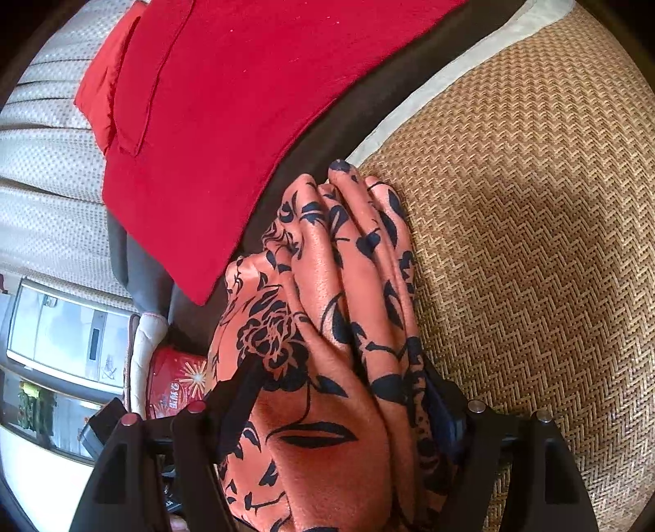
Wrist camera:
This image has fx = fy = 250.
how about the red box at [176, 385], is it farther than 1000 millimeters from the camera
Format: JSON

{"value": false}

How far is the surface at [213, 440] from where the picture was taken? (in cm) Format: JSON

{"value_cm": 6.6}

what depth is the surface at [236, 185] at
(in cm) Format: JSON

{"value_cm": 38.7}

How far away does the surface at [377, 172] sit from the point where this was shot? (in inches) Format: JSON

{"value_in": 8.7}

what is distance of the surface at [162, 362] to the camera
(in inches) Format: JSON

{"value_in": 26.4}

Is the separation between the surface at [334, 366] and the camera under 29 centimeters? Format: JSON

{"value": true}

